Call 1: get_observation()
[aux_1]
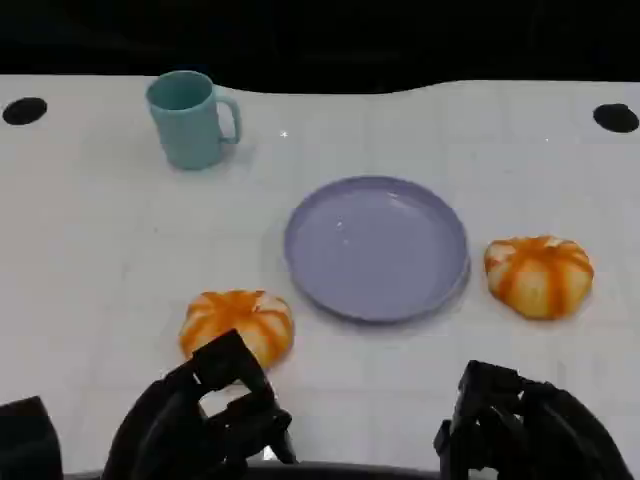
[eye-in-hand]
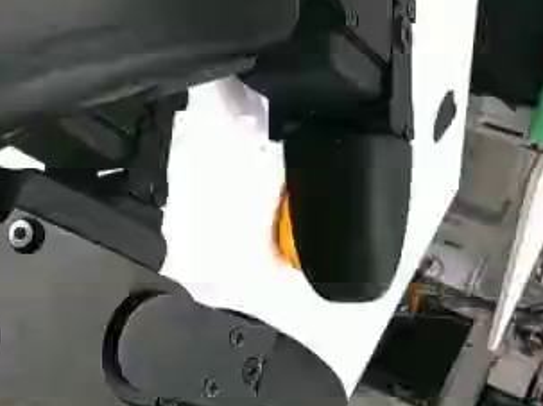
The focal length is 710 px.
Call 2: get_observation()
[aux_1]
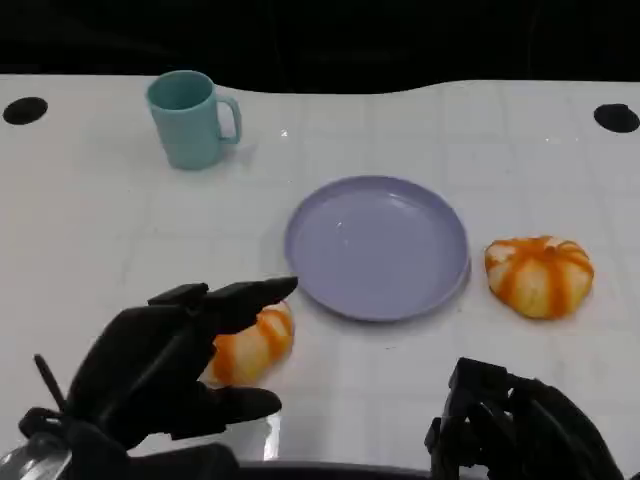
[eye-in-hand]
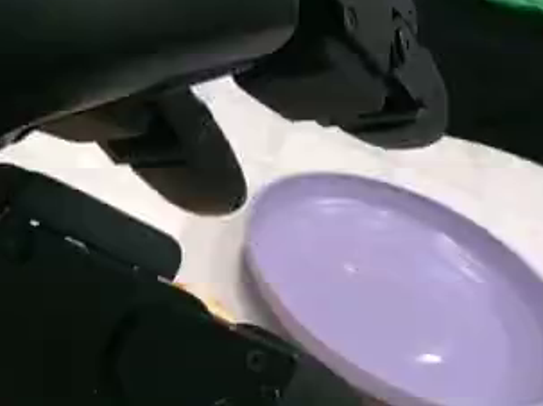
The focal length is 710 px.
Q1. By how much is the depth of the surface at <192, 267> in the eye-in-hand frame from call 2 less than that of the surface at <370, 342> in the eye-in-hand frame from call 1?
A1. 0.394 m

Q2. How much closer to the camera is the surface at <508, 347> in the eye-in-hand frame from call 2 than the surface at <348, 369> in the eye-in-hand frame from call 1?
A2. 0.326 m

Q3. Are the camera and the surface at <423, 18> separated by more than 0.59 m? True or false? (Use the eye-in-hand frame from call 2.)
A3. true

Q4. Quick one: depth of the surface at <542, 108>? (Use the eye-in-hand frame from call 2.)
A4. 0.889 m

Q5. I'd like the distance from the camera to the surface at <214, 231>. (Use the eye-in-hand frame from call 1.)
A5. 0.392 m

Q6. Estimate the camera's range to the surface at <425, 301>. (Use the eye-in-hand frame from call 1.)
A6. 2.894 m

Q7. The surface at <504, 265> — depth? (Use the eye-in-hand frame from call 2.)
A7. 0.439 m

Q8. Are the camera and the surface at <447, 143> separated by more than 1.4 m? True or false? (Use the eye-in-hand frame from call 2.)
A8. false

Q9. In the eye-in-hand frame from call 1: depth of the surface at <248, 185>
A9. 0.409 m

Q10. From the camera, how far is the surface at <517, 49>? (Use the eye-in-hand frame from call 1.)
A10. 0.995 m

